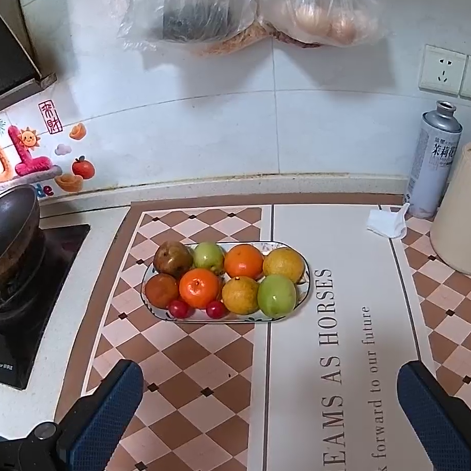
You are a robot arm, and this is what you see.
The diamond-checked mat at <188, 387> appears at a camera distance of 42.6 cm.
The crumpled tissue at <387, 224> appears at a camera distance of 59.0 cm.
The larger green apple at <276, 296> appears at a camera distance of 43.1 cm.
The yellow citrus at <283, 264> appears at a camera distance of 47.2 cm.
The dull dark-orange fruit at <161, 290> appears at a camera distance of 46.6 cm.
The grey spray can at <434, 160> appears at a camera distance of 50.4 cm.
